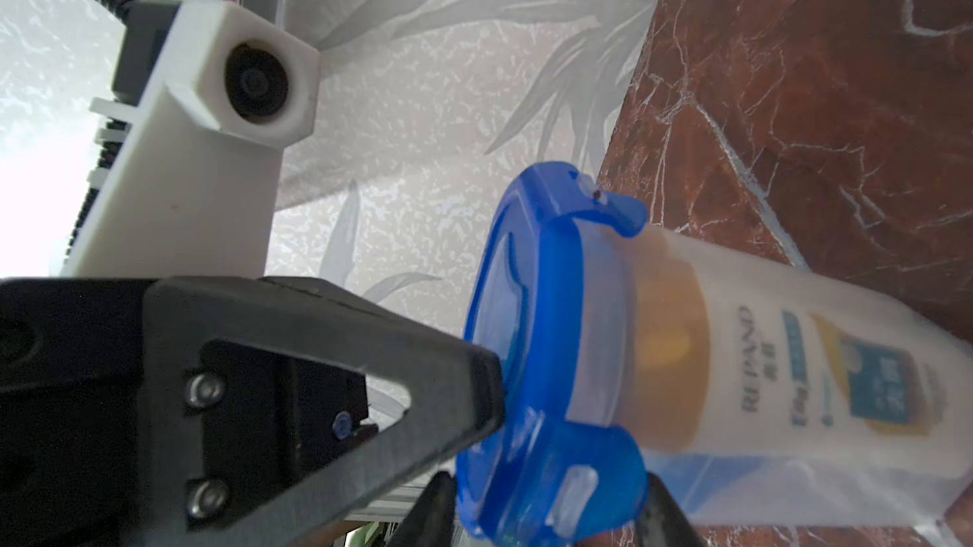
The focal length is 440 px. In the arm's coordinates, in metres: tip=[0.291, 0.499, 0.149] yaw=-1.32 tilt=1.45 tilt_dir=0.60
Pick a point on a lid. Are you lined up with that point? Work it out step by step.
Lid: at (551, 481)
Going straight down, the gripper lands at: (542, 489)
Offset right in the picture ≈ 0.013 m
Offset up in the picture ≈ -0.002 m
Picture right, in the arm's axes = (cos(yaw), sin(yaw)) = (cos(-1.32), sin(-1.32)) = (0.248, -0.969)
Picture up, in the arm's axes = (-sin(yaw), cos(yaw)) = (0.969, 0.248)
Move = offset right × picture right + offset up × picture up = 0.013 × (0.248, -0.969) + (-0.002) × (0.969, 0.248) = (0.001, -0.013) m
Goal = tip + move = (0.291, 0.499) + (0.001, -0.013) = (0.292, 0.486) m
Distance to move = √(0.001² + (-0.013)²) = 0.013 m
Lined up (within 0.02 m)? 0.013 < 0.02, so yes
